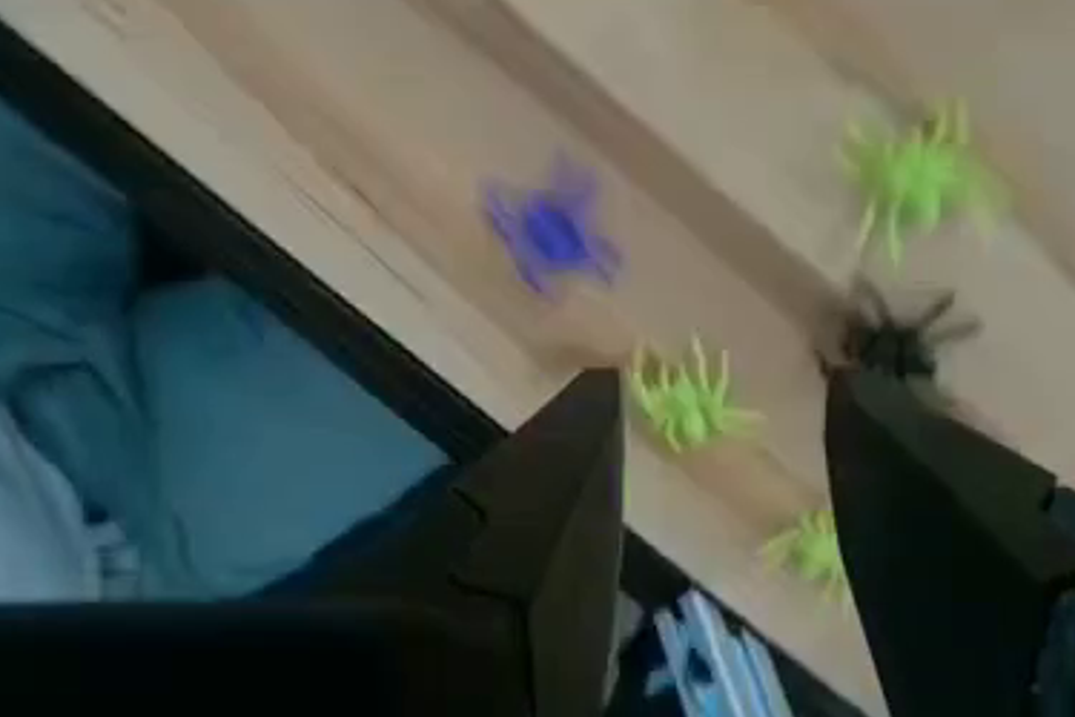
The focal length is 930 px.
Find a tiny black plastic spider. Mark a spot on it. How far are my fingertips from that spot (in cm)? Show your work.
Where the fingertips would meet: at (740, 403), depth ≈ 10.9 cm
Tiny black plastic spider: at (890, 345), depth ≈ 19.9 cm
Forward = object depth - fingertip depth = 19.9 - 10.9 = 9.0 cm
Right of the fingertips ≈ 4.1 cm
Down from the fingertips ≈ 0.3 cm
Total distance = √(forward² + right² + down²) = √(9.0² + 4.1² + 0.3²) = 9.9 cm
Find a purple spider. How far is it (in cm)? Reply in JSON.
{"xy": [537, 219], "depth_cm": 21.0}
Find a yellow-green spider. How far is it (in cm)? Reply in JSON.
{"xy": [806, 549], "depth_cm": 23.5}
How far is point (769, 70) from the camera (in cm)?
17.7
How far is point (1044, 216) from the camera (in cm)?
17.6
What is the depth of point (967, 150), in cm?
17.4
